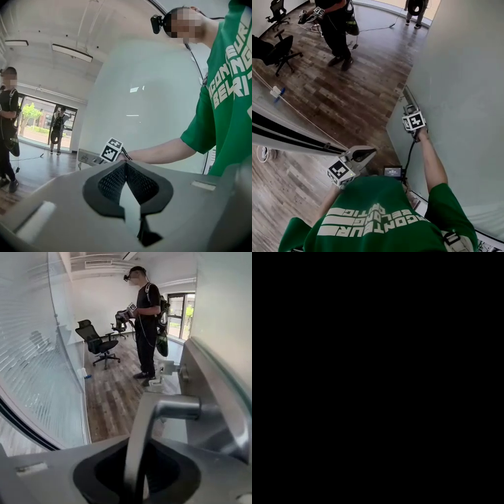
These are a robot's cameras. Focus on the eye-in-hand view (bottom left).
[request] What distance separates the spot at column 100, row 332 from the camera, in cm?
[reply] About 408.9 centimeters.
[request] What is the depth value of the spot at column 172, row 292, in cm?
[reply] About 285.7 centimeters.
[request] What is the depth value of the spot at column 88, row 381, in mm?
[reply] About 1909 millimeters.
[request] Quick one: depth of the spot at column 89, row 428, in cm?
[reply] About 114.1 centimeters.
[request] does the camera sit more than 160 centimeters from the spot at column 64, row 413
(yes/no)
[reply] No.
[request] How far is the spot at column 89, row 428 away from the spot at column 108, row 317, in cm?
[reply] About 414.9 centimeters.
